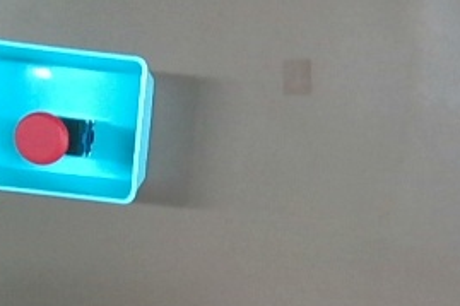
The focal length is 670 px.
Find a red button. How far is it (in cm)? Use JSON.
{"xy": [41, 141], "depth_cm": 47.6}
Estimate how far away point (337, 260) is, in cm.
57.6
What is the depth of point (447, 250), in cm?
58.0
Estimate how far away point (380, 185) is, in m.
0.57
